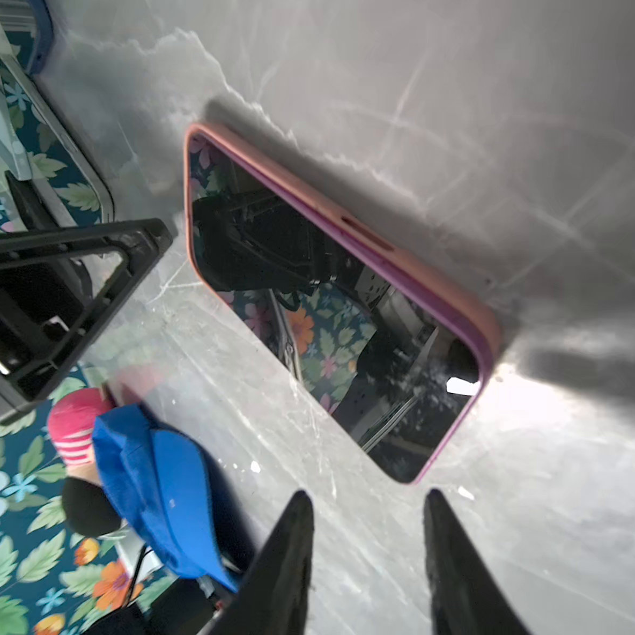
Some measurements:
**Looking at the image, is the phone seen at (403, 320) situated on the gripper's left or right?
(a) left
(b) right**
(b) right

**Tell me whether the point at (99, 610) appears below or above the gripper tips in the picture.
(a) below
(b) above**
(a) below

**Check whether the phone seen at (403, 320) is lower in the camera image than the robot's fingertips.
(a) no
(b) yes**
(a) no

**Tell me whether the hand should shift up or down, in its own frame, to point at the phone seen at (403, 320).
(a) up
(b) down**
(a) up

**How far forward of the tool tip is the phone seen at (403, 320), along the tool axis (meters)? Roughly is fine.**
0.03 m

